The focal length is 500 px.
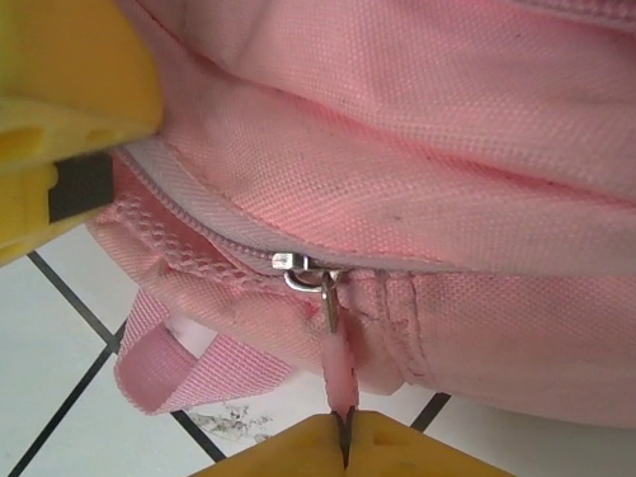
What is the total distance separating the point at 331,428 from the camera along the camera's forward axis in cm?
8.2

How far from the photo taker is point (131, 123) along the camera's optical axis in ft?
0.28

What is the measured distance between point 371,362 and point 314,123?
0.05m

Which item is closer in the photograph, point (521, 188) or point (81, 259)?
point (521, 188)

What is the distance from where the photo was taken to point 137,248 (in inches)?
4.81

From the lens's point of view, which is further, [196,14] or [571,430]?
[571,430]

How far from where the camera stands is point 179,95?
105 mm

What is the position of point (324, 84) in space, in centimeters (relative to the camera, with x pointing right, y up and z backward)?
(0.1, 2.7, -8.9)

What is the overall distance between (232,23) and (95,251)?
12.5cm

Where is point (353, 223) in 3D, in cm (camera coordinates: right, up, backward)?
(0.6, 0.2, -8.8)

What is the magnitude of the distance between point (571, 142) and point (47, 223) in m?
0.11

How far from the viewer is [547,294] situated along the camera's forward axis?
3.54 inches

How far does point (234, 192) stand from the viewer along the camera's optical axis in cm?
9.6

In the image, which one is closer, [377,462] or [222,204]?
[377,462]

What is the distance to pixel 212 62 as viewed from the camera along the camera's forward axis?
0.11 m

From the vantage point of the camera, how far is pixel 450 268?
0.09 meters

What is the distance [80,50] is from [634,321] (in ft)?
0.33

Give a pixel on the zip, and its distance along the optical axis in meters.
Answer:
(205, 209), 0.100 meters
